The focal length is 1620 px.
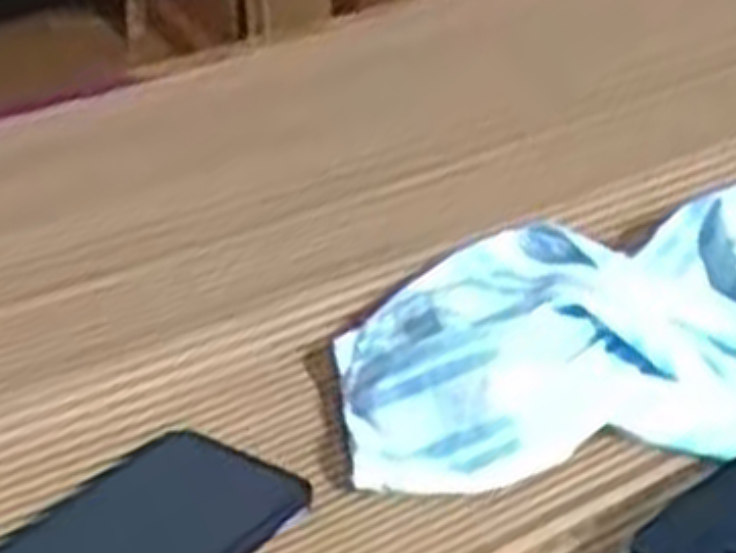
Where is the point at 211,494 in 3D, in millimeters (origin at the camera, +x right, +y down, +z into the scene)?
(-66, 92, 679)

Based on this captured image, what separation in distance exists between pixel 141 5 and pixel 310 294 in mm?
1730

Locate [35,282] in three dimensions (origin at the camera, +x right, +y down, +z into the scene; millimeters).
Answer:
(-175, 4, 863)

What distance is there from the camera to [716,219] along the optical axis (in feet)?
2.839

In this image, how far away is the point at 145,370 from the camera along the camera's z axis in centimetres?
78.3

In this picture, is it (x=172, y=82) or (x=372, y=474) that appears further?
(x=172, y=82)

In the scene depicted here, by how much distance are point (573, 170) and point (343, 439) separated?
11.94 inches

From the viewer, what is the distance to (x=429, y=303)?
2.501 feet

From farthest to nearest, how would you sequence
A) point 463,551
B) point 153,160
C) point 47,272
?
point 153,160
point 47,272
point 463,551

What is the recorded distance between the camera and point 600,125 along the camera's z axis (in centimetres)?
101.5

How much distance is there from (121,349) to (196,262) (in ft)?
0.326

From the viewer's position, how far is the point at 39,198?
0.935m

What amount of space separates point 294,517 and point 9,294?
0.251m

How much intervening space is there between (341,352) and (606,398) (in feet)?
0.434

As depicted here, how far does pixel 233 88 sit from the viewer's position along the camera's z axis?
108.6cm

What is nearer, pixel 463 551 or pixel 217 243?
pixel 463 551

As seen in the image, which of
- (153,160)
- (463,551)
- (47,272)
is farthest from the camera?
(153,160)

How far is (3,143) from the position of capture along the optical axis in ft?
3.233

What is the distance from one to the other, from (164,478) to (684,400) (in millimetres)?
246

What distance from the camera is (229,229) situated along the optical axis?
917 millimetres

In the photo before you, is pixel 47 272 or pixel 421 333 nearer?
pixel 421 333

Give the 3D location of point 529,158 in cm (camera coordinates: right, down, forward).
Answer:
(9.8, -7.1, 98.3)

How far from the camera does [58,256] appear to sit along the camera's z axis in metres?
0.896
